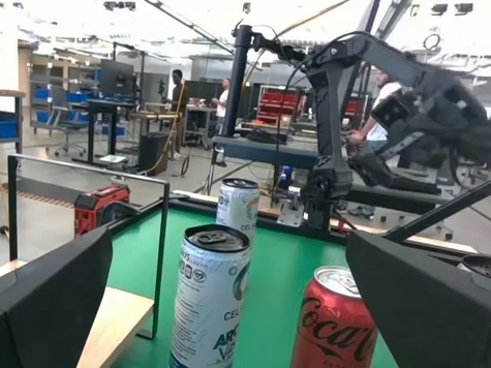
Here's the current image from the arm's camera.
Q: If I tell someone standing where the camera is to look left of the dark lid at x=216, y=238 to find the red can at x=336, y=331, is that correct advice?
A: no
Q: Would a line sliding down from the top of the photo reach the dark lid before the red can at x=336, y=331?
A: yes
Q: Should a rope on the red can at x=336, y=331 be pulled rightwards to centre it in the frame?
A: no
